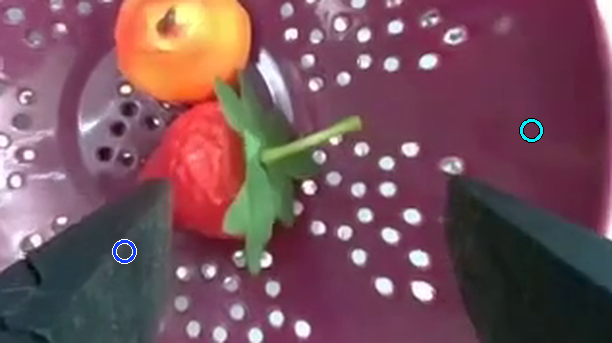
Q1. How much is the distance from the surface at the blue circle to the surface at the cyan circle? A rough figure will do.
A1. 0.08 meters.

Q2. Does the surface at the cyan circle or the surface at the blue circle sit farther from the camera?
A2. The surface at the cyan circle.

